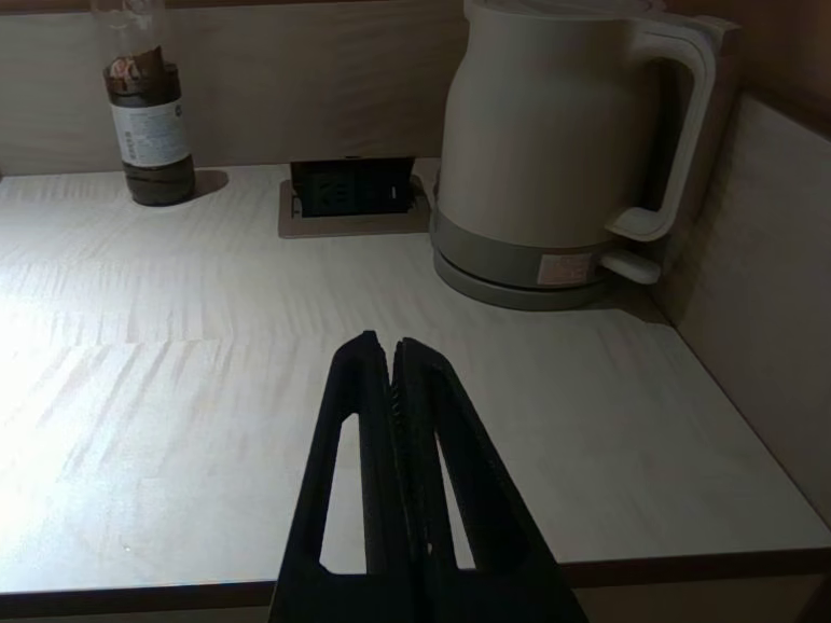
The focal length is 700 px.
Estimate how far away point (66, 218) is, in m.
0.640
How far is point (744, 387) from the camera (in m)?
0.403
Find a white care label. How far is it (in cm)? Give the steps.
Position in the image: (152, 141)
Edges: (117, 138), (183, 128)
Size in pixels = √((183 − 117)² + (138 − 128)²) = 67 px
True size ≈ 5.9 cm
Distance = focal length × true size / size in pixels = 700 × 5.9 / 67 = 61.6 cm
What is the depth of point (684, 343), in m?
0.459
